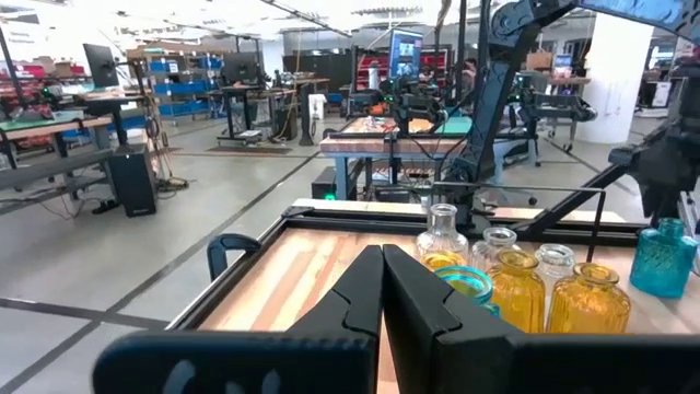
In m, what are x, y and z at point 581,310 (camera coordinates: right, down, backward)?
(0.207, 0.100, -0.317)

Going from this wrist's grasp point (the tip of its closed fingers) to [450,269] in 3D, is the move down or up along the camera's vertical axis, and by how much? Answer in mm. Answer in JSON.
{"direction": "down", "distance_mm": 37}

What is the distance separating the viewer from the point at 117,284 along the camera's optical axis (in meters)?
2.228

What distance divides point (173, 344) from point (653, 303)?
65.9 centimetres

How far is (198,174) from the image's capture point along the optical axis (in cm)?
460.7

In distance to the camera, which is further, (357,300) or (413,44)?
(413,44)

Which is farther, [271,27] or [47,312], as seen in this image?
[271,27]

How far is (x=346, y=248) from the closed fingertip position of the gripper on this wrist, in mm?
585

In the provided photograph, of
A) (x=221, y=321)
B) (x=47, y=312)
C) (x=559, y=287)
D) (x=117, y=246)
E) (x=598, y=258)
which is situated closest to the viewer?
(x=559, y=287)

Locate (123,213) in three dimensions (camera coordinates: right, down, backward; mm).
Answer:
(-2212, 134, -3388)

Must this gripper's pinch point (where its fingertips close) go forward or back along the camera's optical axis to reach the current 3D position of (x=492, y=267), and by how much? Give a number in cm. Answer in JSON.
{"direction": "forward", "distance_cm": 23.4}

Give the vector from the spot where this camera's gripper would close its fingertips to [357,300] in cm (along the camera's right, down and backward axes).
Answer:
(-0.9, 0.0, 4.1)

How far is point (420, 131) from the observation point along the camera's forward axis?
1.812 metres

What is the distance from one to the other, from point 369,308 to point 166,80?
20.975 ft

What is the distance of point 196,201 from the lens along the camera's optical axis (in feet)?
11.967

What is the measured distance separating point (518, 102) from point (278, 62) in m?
4.428

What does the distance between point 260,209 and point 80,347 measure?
180.4 centimetres

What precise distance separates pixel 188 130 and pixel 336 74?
2.923 meters

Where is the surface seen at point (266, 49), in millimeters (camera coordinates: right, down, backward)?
(-1310, -2286, -5369)

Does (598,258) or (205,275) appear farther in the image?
(205,275)

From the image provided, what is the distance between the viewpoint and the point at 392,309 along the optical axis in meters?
0.087

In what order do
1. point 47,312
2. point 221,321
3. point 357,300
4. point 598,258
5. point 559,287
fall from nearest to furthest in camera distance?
point 357,300 < point 559,287 < point 221,321 < point 598,258 < point 47,312

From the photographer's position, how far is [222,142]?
19.774 ft

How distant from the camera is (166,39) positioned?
5.282m

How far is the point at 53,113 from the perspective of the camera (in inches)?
130.14

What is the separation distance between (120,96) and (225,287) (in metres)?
3.883

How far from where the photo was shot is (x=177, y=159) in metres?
5.317
